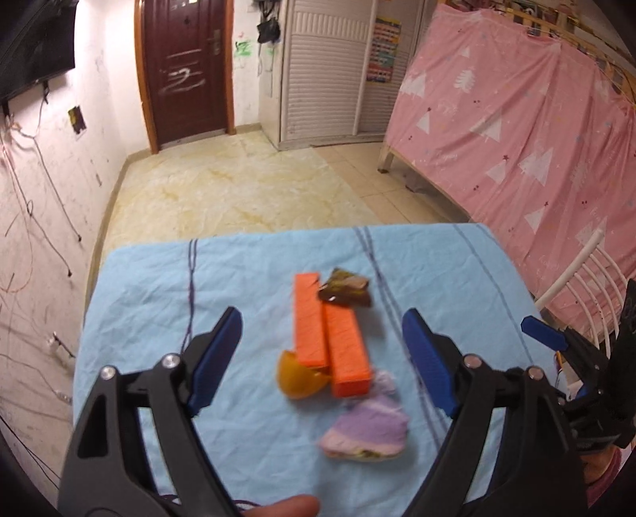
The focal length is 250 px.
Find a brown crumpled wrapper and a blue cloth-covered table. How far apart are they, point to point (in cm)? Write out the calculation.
Brown crumpled wrapper: at (345, 292), depth ≈ 20.7 cm
Blue cloth-covered table: at (151, 286), depth ≈ 21.6 cm
Difference across the image ≈ 20.3 cm
Depth difference = 21.6 - 20.7 = 0.9 cm
Total distance = √(difference across the image² + depth difference²) = √(20.3² + 0.9²) = 20.3 cm
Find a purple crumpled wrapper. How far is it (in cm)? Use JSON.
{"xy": [368, 434], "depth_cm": 12.4}
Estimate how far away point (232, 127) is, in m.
2.142
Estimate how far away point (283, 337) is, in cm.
20.8
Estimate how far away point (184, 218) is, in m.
1.350
